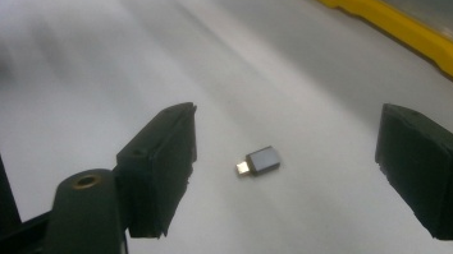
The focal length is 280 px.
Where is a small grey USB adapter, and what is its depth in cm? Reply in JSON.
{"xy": [261, 161], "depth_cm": 18.0}
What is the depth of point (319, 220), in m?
0.165
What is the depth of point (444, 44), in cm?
22.0
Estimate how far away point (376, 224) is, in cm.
16.5
